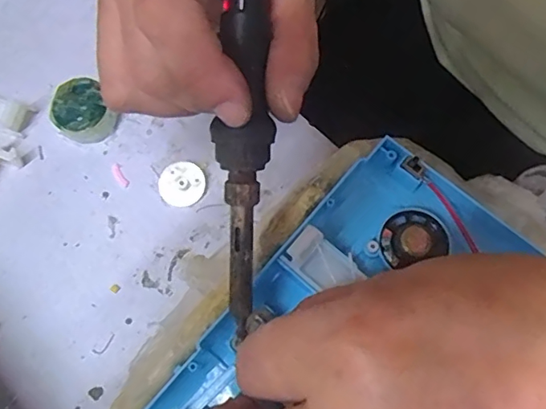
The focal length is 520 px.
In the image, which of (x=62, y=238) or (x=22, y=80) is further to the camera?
(x=22, y=80)

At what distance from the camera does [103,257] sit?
0.262 metres

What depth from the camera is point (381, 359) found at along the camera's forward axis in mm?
119

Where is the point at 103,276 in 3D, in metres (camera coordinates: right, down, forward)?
(-0.084, 0.035, 0.259)

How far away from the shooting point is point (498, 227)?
0.227 m

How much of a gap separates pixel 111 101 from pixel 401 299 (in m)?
0.122

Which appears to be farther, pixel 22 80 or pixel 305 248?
pixel 22 80

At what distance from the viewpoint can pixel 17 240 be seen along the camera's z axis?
26.3 centimetres

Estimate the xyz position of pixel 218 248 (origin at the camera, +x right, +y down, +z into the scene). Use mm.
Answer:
(-27, 22, 262)

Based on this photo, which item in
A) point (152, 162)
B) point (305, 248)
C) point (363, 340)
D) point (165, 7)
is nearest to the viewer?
point (363, 340)

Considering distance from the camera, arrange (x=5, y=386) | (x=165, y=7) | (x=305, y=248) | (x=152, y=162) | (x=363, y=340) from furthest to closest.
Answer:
(x=152, y=162) > (x=5, y=386) > (x=305, y=248) > (x=165, y=7) > (x=363, y=340)

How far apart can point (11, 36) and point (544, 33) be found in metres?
0.286

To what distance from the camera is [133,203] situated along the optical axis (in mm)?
270

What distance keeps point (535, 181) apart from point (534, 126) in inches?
2.37

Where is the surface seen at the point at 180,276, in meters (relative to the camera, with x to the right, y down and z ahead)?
(-0.046, 0.035, 0.257)

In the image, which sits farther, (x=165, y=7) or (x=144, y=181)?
(x=144, y=181)

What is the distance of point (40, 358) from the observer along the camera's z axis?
247 millimetres

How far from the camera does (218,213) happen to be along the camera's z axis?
268mm

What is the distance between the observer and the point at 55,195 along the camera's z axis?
272mm

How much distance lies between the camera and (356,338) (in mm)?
123

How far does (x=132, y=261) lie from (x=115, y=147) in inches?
2.53

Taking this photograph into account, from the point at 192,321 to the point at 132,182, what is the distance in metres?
0.094

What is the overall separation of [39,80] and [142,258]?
125 mm
